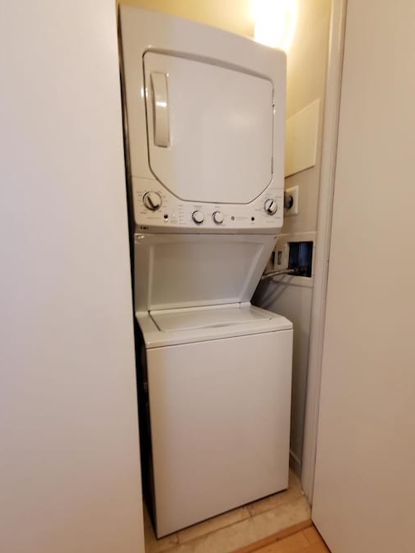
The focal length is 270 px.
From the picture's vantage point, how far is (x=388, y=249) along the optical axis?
2.61 ft

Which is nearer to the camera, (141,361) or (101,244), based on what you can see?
(101,244)

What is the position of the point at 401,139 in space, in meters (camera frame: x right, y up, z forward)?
(0.56, 0.39, 0.77)

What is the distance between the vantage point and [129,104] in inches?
40.6

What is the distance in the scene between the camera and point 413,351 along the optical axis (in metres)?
0.69

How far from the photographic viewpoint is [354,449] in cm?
90

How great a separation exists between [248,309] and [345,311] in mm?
573

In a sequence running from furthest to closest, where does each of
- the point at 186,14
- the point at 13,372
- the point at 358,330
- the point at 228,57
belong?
the point at 186,14, the point at 228,57, the point at 358,330, the point at 13,372

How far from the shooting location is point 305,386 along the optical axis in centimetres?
134

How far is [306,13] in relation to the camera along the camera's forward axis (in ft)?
4.55

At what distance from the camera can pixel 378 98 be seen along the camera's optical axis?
33.9 inches

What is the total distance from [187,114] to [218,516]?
179cm

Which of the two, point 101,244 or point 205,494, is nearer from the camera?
point 101,244

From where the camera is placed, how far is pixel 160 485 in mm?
1084

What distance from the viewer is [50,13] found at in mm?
714

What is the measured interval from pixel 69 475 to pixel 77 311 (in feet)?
1.66

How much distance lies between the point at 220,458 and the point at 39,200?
1188 millimetres

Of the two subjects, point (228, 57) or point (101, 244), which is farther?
point (228, 57)

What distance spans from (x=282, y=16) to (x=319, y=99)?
0.67 meters

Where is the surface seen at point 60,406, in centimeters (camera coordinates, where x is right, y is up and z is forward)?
(-41, -37, 78)

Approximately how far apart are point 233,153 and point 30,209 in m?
0.78

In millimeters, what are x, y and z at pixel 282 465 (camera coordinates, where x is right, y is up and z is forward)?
(393, -987, 1293)

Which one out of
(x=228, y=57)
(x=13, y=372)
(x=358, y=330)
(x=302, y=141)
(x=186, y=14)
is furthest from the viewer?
(x=186, y=14)
